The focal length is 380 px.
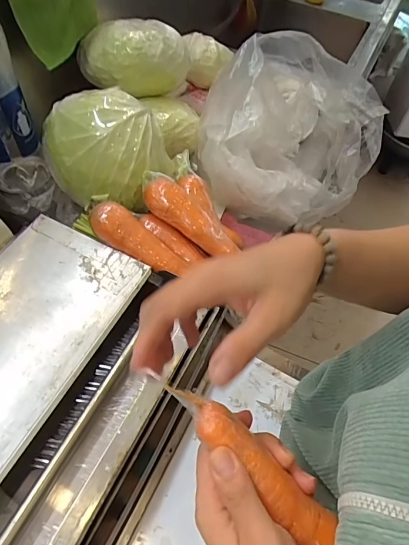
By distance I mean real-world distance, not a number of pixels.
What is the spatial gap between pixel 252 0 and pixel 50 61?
1.01 meters

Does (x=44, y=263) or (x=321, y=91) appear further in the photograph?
(x=321, y=91)

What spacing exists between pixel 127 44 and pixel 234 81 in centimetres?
18.4

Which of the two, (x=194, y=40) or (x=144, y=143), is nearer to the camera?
(x=144, y=143)

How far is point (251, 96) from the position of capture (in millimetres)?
570

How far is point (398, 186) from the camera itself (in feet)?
6.43

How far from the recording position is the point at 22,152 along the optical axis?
547 mm

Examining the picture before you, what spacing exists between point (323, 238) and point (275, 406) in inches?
9.36

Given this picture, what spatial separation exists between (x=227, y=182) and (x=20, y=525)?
1.614ft

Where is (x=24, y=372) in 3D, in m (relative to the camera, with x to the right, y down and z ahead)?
(-0.181, 0.100, 0.378)

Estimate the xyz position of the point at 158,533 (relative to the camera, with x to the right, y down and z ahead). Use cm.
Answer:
(-4.2, 24.1, 34.7)

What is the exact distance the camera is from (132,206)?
55.5 cm

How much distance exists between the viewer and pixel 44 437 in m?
0.35

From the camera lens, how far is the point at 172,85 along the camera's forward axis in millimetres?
684

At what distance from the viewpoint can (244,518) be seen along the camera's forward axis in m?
0.21

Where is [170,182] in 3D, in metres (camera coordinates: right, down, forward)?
(-0.045, -0.119, 0.495)

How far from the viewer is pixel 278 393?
0.43m

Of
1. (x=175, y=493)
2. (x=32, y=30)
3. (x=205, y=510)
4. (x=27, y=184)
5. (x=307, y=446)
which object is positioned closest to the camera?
(x=205, y=510)

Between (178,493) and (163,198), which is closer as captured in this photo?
(178,493)

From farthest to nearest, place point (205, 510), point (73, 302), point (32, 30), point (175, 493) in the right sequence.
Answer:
point (32, 30) → point (73, 302) → point (175, 493) → point (205, 510)

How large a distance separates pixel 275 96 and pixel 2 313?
0.54 meters

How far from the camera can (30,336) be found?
0.40m

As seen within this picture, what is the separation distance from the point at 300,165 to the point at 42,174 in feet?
1.60
